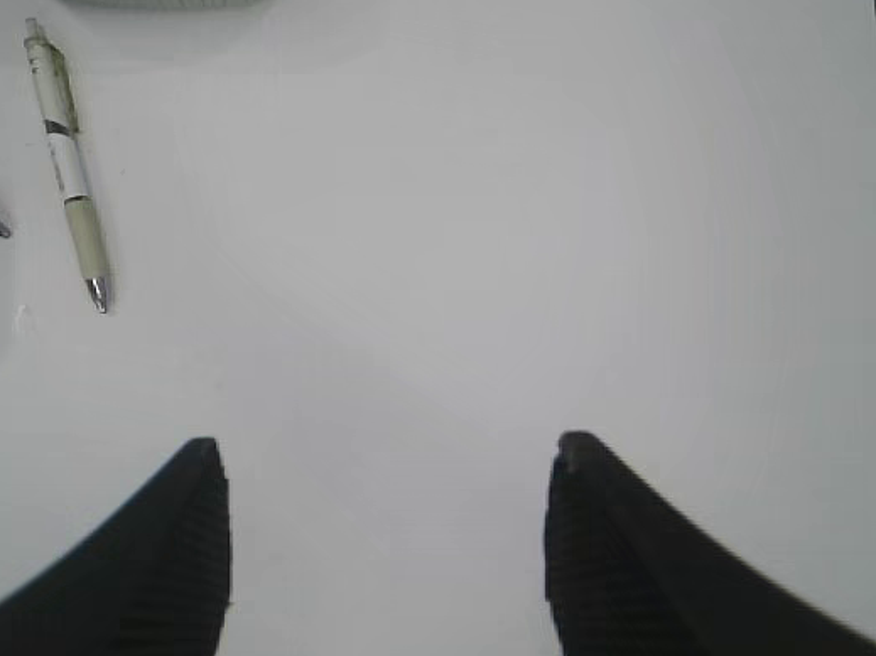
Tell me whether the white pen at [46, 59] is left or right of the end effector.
Left
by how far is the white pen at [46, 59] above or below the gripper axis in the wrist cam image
0.005 meters up
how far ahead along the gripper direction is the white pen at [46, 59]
Approximately 0.317 meters
